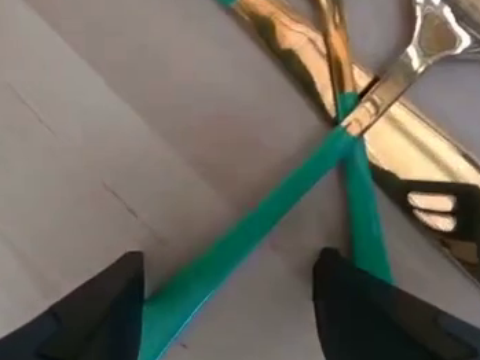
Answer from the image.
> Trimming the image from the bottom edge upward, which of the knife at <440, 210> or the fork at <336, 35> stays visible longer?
the fork
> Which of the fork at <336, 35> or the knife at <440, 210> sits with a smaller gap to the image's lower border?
the knife
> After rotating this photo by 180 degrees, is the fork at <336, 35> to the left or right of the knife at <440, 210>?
right
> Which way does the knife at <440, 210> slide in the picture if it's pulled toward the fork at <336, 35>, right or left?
left
